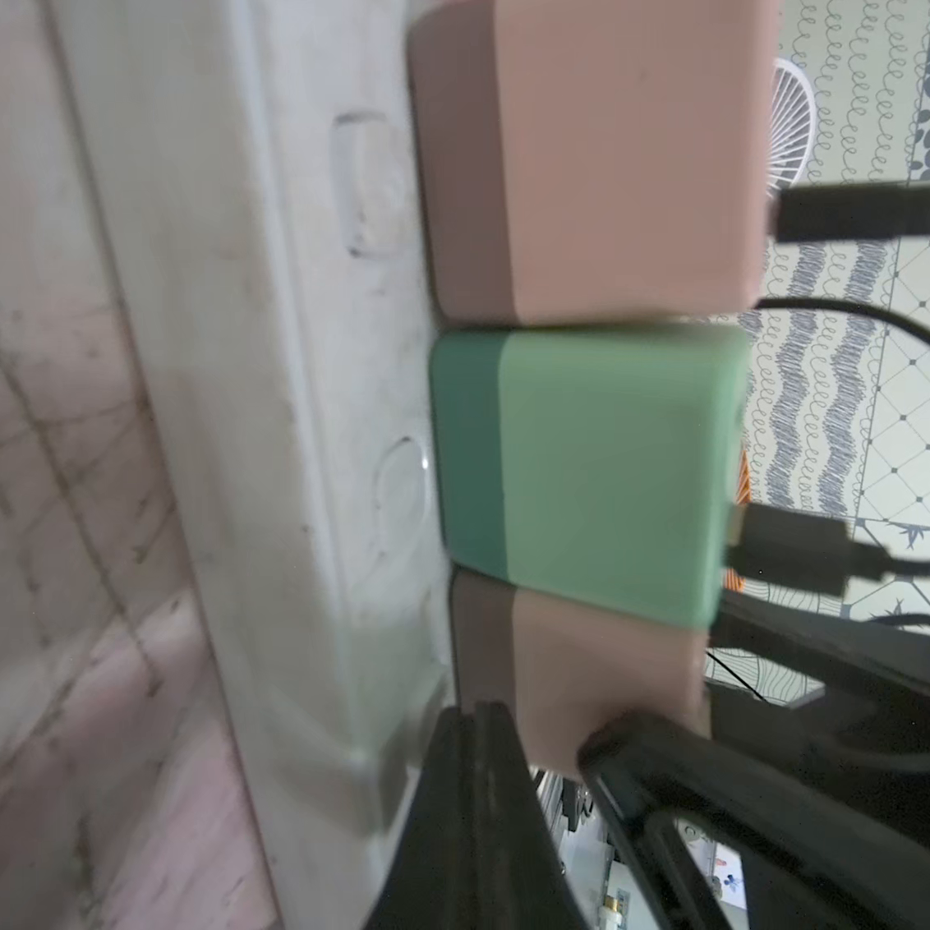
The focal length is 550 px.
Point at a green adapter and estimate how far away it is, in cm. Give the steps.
Location: (584, 421)
Edge pixels: (583, 601), (590, 328)
Span in pixels = sqrt((590 - 583)**2 + (601 - 328)**2) = 273 px
Physical span ~ 4.2 cm
Distance from the camera = focal length * physical span / span in pixels = 550 * 4.2 / 273 = 8.5 cm
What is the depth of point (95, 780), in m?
0.08
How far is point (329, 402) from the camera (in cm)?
6.8
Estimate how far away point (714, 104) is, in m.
0.06
